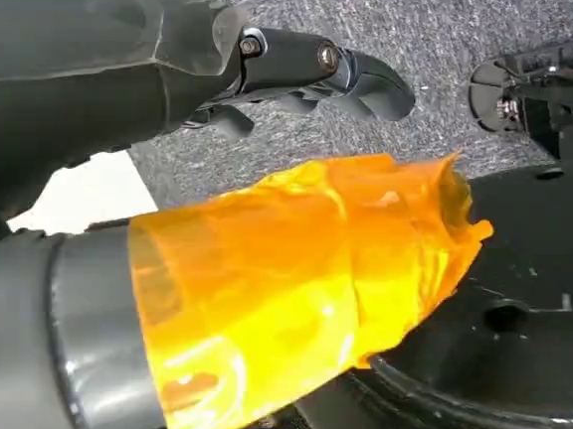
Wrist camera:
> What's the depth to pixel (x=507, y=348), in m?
Looks like 0.080 meters.
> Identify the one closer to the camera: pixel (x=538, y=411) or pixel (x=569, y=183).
Pixel (x=538, y=411), by the look of it.
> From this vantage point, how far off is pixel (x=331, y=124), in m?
Maybe 0.698 meters.
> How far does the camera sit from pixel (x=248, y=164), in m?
Roughly 0.831 meters.
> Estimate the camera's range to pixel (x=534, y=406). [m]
It's about 0.071 meters away.
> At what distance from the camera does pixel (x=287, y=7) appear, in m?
About 0.646 meters.
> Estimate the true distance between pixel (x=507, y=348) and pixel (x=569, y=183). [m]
0.065 meters
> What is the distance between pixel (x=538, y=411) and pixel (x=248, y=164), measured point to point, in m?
Looks like 0.781 meters.
